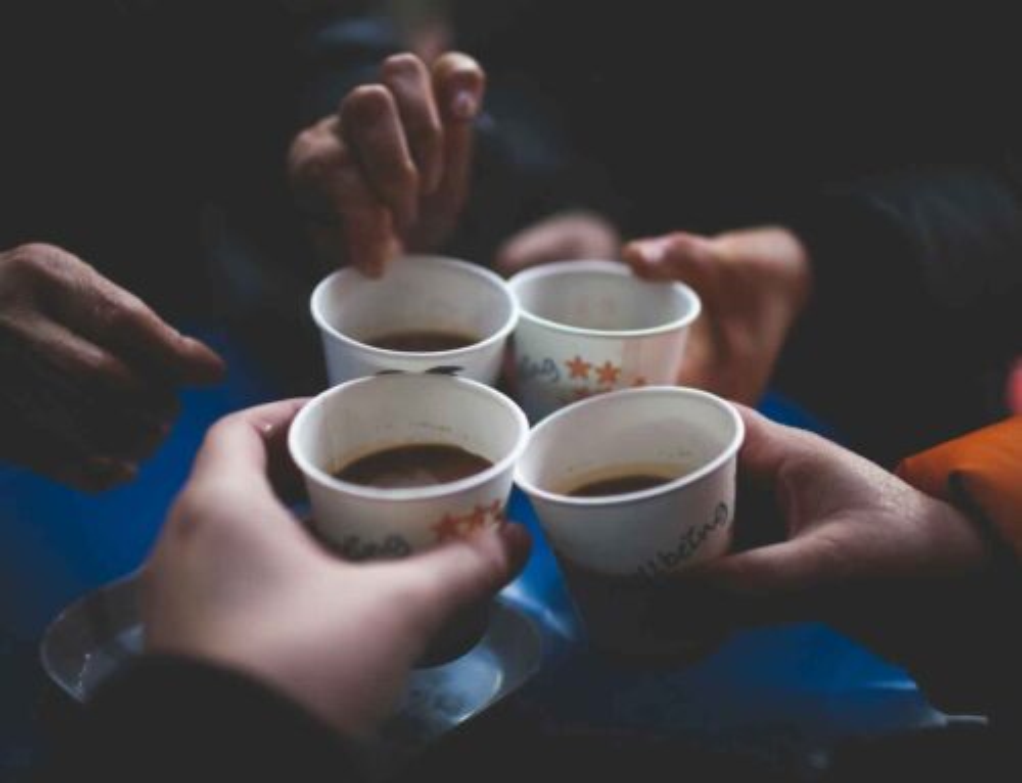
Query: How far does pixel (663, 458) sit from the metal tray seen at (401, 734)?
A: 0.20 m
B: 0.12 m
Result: B
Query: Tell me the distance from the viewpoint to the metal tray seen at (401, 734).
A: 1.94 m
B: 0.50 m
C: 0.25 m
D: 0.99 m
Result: B
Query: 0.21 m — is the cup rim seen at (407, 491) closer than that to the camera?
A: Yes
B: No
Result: B
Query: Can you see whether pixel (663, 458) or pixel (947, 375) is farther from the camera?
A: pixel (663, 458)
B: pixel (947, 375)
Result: B
